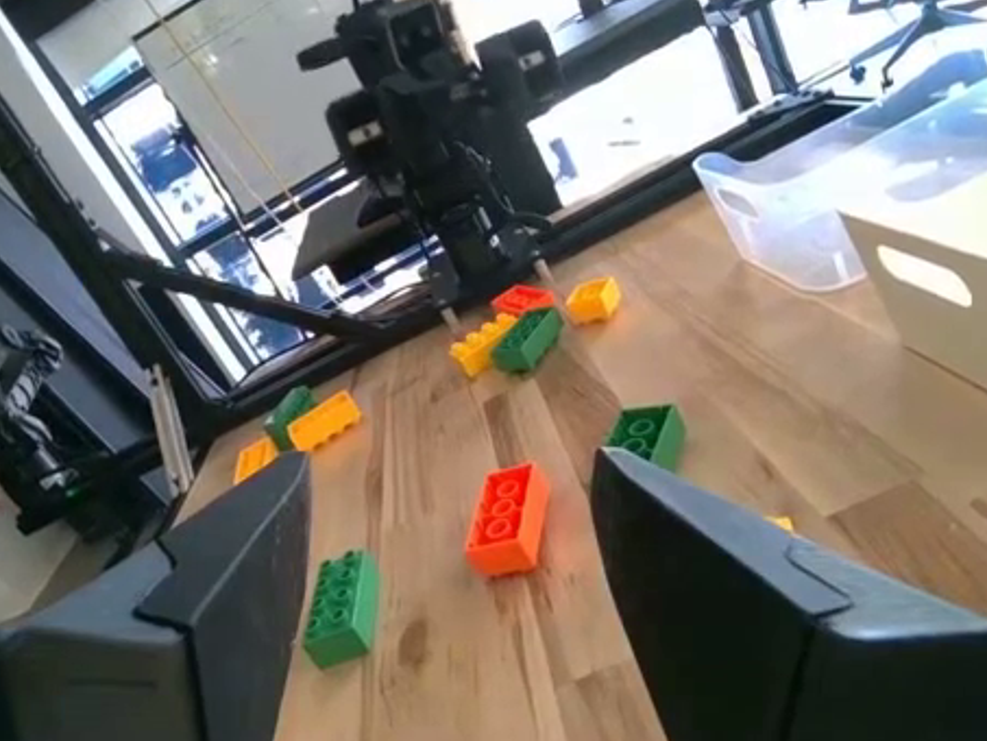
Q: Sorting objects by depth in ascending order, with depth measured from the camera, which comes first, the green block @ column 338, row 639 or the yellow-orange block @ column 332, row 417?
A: the green block
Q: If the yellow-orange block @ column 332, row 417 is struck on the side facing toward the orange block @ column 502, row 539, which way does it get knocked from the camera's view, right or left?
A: left
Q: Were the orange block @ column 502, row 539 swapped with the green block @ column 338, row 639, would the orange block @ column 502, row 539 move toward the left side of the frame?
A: yes
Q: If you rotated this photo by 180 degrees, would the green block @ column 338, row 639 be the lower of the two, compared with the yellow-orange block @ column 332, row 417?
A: no
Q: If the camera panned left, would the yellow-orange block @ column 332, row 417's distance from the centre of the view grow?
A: no
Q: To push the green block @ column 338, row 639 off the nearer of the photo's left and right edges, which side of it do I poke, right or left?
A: right
